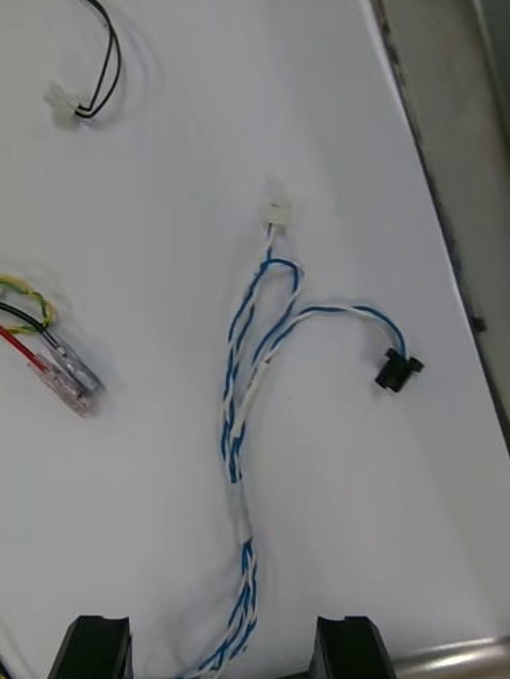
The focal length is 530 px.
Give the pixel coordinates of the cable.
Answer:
(244, 570)

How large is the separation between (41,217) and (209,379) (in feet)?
0.215

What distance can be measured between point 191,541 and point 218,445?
3.3 centimetres

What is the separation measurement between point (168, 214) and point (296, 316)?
0.045m

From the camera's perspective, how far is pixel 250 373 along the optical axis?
15.2 cm

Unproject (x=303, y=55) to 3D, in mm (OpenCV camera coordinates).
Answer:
(12, -71, 139)

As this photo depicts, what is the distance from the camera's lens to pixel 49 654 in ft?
0.557

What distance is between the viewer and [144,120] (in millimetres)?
142

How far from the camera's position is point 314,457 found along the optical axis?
156mm

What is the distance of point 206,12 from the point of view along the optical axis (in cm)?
13.7

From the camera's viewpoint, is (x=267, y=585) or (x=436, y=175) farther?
(x=267, y=585)

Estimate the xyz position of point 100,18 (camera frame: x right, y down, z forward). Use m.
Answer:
(-0.040, -0.082, 0.138)

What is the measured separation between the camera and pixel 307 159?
143mm

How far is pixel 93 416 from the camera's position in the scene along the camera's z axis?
0.156 metres

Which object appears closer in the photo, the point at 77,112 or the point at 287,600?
the point at 77,112

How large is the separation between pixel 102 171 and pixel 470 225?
0.097 metres

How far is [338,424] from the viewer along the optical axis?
15.4 centimetres
